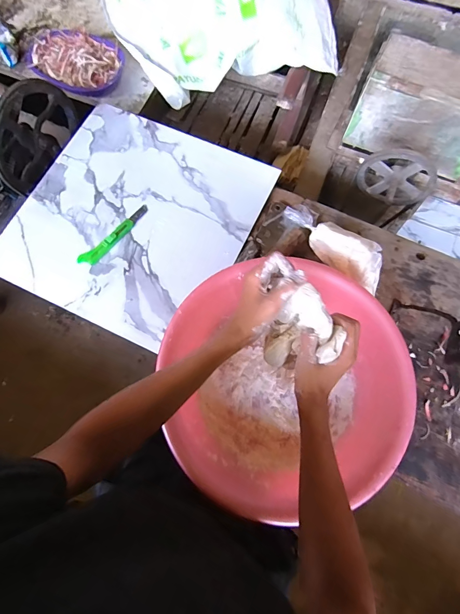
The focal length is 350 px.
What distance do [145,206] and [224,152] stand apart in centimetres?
22.7

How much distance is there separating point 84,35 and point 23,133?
56.9 cm

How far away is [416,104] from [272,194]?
0.438 m

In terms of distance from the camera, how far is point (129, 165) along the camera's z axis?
80.7cm

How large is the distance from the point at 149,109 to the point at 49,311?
37.63 inches

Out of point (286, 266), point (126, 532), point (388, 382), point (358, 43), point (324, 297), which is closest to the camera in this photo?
point (126, 532)

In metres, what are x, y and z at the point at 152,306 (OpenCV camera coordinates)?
(-0.158, -0.002, 0.705)

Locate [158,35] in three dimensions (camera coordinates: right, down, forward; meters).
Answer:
(-0.229, -0.863, 1.103)

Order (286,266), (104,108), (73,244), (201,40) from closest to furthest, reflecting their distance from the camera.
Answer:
1. (286,266)
2. (73,244)
3. (104,108)
4. (201,40)

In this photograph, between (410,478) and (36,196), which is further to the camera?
(36,196)

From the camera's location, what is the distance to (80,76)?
107.2 centimetres

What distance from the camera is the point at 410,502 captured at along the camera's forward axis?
1.407 m

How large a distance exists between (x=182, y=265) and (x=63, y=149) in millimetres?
426

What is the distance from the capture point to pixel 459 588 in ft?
4.499

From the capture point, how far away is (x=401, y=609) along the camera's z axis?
1297 mm

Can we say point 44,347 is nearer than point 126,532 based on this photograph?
No

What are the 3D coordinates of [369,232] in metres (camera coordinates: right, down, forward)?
(0.314, -0.166, 0.779)

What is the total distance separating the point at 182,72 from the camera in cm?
110.2

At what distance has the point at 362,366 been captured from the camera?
640mm

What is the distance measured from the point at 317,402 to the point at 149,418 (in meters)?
0.224

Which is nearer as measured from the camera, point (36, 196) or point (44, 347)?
point (36, 196)

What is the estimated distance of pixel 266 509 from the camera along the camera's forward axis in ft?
1.731

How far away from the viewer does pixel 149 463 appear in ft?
1.870
